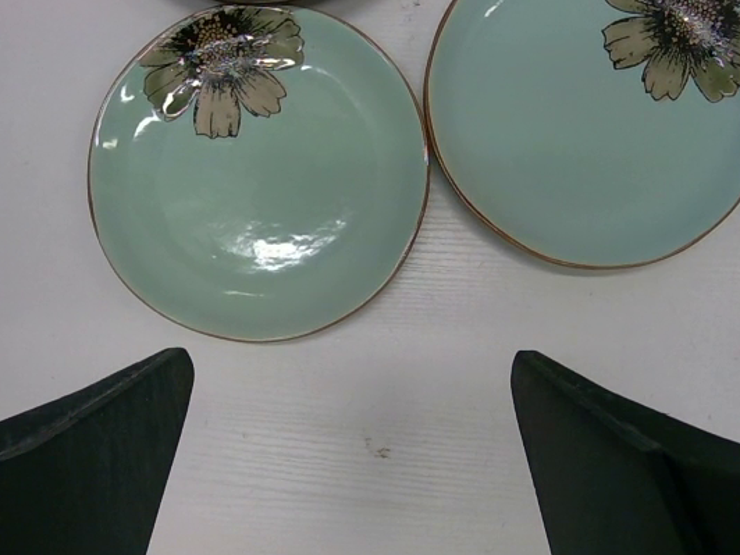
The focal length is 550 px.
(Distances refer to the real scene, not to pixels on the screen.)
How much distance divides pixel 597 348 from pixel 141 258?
27.4cm

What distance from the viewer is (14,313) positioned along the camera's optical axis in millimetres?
334

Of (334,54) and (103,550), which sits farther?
(334,54)

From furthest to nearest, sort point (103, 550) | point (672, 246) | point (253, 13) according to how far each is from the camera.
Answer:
point (253, 13)
point (672, 246)
point (103, 550)

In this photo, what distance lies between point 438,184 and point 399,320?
85 millimetres

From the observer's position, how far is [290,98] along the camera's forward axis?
1.080ft

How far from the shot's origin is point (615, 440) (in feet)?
0.28

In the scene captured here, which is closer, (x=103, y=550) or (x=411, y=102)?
(x=103, y=550)

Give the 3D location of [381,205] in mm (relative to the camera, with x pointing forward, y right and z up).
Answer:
(319, 7, 42)

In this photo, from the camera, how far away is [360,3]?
337mm

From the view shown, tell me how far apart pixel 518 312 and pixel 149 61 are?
263mm

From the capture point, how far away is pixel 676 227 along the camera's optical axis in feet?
1.00

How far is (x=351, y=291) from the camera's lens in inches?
12.24

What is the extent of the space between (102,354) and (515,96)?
296 mm

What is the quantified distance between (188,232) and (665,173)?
11.25 inches

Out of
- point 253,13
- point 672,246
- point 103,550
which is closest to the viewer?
point 103,550

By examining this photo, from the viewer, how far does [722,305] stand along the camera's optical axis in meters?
0.32

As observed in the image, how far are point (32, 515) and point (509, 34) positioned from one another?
0.34m

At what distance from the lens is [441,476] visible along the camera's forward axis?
318mm

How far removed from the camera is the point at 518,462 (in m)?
0.32

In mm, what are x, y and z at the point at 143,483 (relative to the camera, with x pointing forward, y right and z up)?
(117, -50, -45)

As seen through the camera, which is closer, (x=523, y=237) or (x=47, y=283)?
(x=523, y=237)

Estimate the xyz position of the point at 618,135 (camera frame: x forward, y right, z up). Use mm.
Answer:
(325, 148, 84)
